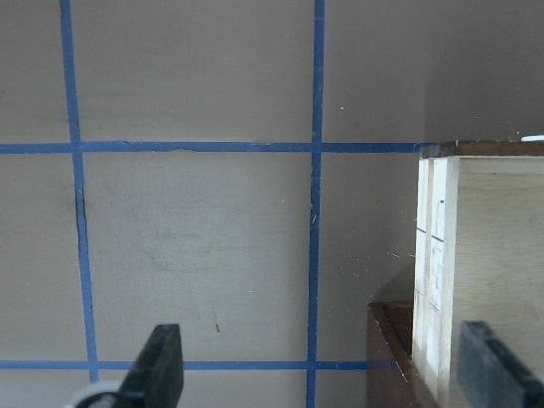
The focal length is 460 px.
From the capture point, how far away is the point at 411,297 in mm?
485

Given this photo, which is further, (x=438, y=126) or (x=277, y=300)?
(x=277, y=300)

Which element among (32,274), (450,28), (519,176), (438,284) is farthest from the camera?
(32,274)

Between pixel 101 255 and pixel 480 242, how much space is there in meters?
0.362

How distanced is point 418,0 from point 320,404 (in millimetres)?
428

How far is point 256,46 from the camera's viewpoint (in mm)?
447

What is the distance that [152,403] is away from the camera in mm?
114

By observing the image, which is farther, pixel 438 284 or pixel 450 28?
pixel 450 28

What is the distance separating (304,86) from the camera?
1.483 ft

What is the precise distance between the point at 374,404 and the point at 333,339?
0.077m

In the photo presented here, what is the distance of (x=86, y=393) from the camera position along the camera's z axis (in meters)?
0.510

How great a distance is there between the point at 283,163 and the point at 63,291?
26.7 centimetres

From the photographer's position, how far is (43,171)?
0.471m

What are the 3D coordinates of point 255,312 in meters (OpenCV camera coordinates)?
(-0.017, 0.115, 0.491)

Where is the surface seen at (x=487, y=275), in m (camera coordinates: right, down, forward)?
(0.167, 0.055, 0.353)

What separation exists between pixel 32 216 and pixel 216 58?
0.246 m

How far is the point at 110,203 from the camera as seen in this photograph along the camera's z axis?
18.69 inches

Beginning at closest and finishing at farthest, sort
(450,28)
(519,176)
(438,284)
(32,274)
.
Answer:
(438,284) → (519,176) → (450,28) → (32,274)

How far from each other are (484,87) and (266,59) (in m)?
0.214

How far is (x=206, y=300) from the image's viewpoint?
1.607ft

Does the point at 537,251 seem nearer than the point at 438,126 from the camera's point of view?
Yes

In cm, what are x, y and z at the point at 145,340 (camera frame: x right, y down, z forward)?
(-13.6, 14.6, 49.9)

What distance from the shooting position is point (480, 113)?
1.485 ft
